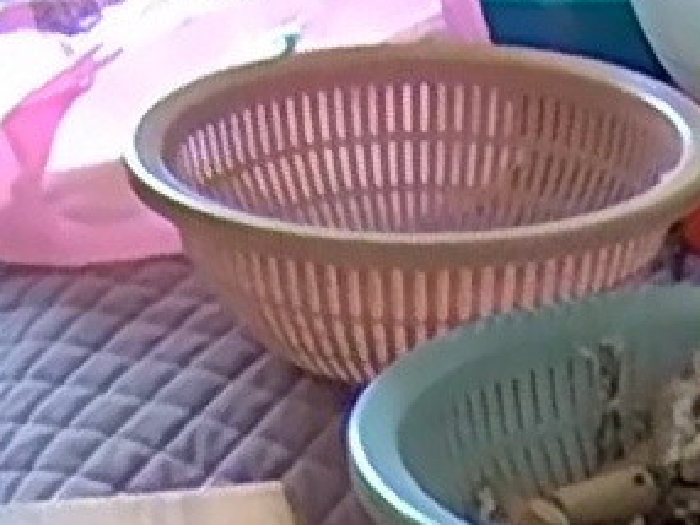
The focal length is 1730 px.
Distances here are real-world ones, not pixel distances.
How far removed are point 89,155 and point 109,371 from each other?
0.177m

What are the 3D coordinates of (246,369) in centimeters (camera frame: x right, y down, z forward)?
(-5.0, 5.2, 84.8)

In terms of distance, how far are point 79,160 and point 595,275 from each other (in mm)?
360

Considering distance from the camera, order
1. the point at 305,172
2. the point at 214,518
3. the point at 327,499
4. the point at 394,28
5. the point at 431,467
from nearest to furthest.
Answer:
the point at 214,518 → the point at 431,467 → the point at 327,499 → the point at 305,172 → the point at 394,28

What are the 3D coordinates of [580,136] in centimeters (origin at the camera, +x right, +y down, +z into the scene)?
(12.7, -7.0, 94.6)

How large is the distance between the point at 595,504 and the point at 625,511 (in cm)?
1.3

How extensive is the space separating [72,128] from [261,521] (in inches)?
16.80

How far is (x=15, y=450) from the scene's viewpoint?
84.0 centimetres

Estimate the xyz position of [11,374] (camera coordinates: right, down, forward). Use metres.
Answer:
(-0.172, 0.056, 0.891)

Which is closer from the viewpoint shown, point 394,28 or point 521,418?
point 521,418

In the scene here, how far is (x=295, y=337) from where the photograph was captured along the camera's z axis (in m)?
0.784

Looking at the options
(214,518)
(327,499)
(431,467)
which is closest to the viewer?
(214,518)

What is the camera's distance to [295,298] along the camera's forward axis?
2.484ft

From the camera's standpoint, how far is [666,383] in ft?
2.429

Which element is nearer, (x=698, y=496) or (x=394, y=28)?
(x=698, y=496)

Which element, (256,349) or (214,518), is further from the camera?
(256,349)

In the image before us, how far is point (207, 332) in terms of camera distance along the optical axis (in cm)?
87.7

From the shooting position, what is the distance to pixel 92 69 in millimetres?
955

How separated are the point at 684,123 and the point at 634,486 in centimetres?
19.9

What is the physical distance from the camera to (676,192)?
769 millimetres

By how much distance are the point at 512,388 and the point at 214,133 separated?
0.243 meters

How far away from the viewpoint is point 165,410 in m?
0.826

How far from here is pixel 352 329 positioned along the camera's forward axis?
758 mm
